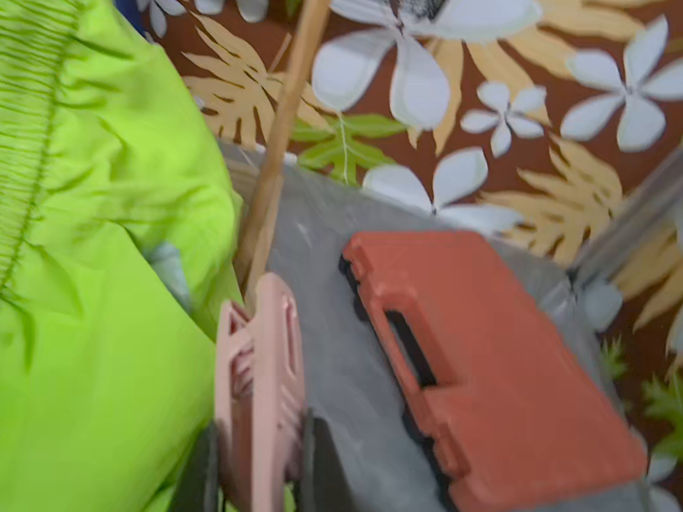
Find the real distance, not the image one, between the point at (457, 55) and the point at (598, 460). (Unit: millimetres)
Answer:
around 417mm
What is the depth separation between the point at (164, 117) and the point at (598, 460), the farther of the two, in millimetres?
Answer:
around 241mm
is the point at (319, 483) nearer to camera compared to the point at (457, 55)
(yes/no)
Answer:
yes
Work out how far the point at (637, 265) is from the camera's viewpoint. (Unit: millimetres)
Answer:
around 706mm
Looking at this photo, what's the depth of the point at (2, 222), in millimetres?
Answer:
around 181mm
